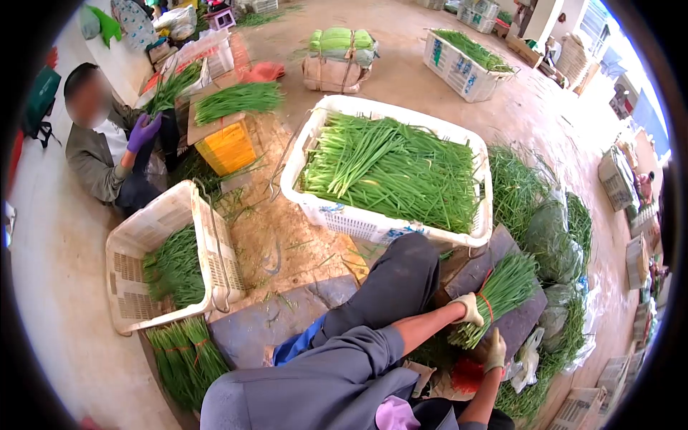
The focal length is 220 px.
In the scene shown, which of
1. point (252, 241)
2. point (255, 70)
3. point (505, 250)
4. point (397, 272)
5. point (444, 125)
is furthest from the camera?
point (255, 70)

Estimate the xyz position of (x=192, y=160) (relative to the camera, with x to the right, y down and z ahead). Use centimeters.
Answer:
(-85.7, -31.9, 101.7)

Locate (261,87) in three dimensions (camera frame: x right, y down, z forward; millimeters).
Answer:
(-392, -626, 884)

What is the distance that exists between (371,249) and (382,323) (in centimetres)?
52.6

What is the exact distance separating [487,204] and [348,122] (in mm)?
585

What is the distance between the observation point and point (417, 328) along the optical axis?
413mm

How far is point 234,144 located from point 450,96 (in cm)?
146.8

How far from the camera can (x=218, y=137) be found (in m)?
0.848

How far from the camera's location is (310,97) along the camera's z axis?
4.087 feet

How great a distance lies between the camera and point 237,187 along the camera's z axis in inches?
40.69

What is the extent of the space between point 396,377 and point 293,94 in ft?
5.208

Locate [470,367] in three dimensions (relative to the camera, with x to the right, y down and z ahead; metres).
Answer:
(0.568, 0.671, 0.678)

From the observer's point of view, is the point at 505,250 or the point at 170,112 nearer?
the point at 505,250

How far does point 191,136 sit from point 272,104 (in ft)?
1.325

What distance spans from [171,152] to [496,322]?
177.9cm

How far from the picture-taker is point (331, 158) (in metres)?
0.704

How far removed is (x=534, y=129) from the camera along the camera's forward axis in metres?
1.246

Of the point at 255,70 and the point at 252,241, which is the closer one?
the point at 252,241

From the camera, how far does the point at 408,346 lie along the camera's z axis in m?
0.396

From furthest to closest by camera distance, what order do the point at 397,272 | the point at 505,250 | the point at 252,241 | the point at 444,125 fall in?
the point at 252,241 > the point at 444,125 > the point at 505,250 > the point at 397,272

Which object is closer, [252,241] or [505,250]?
[505,250]

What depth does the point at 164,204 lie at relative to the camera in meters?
0.649

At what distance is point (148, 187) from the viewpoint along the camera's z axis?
0.687 metres
